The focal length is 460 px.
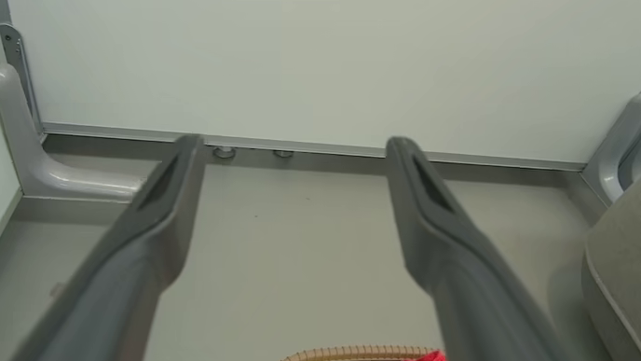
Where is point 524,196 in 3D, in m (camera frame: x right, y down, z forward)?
(0.379, 0.026, 0.884)

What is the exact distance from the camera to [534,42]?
667 millimetres

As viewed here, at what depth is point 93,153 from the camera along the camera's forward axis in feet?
2.39

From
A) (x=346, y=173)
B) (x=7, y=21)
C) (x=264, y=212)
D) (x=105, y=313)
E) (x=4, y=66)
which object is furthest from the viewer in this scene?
(x=346, y=173)

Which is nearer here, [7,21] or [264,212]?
[7,21]

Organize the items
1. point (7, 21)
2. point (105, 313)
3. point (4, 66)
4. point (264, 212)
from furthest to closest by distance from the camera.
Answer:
point (264, 212)
point (7, 21)
point (4, 66)
point (105, 313)

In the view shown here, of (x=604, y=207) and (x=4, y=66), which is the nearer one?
(x=4, y=66)

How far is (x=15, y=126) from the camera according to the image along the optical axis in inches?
19.21

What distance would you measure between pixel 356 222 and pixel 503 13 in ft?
1.24

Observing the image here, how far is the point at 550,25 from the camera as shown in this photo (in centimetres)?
65.2

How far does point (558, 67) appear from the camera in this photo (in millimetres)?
707

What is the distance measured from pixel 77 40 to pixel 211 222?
31.8cm

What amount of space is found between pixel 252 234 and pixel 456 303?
24.81 inches

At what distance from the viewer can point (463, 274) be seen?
75mm

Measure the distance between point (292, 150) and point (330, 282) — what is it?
0.856 ft

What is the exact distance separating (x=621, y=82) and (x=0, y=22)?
91.9 cm

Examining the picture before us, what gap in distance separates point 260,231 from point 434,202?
2.033 feet

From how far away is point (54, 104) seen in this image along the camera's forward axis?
0.63m

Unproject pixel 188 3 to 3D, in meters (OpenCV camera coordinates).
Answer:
(-0.167, -0.227, 0.550)

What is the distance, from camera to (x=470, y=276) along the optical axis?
7.5 cm

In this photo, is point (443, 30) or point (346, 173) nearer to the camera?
point (443, 30)

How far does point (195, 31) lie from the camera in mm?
579

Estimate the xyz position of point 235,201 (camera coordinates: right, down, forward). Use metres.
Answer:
(-0.135, 0.032, 0.729)
